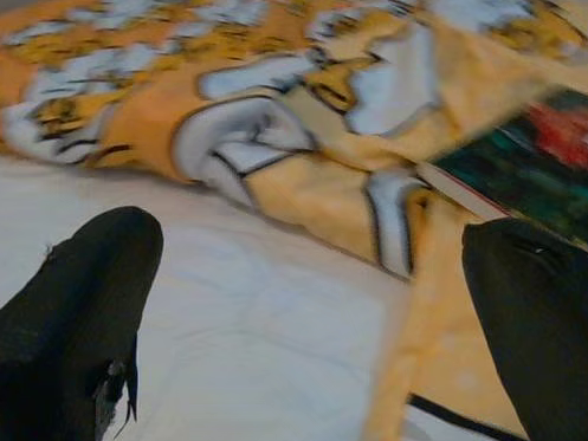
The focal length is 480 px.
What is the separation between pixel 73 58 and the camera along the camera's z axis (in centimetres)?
72.4

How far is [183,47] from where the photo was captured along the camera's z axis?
679 mm

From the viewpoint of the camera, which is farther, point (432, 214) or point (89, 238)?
point (432, 214)

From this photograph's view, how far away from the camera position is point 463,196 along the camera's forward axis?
0.30 metres

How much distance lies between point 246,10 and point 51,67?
31.7 centimetres

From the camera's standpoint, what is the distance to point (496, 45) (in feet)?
1.42

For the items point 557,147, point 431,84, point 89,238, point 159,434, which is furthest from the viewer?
point 431,84

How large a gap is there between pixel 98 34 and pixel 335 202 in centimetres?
65.3

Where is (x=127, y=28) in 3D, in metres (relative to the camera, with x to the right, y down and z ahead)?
(-0.282, -0.324, 0.793)

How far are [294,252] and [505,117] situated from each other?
0.19 metres

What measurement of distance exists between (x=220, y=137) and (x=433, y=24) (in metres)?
0.22

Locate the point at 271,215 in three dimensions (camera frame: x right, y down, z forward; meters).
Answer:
(-0.017, -0.003, 0.366)

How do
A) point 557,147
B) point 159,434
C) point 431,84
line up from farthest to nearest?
point 431,84, point 557,147, point 159,434

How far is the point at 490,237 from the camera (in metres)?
0.09

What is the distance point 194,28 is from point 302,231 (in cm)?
50.4

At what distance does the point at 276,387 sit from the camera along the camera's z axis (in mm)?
286

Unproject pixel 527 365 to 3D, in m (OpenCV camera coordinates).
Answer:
(0.038, 0.023, 0.081)

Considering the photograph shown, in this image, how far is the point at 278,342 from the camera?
0.31m

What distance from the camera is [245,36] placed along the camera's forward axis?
686 millimetres

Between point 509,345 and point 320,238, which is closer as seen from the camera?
point 509,345

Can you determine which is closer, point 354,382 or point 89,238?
point 89,238

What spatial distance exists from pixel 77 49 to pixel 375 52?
52.7 cm

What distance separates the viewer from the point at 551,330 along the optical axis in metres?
0.07
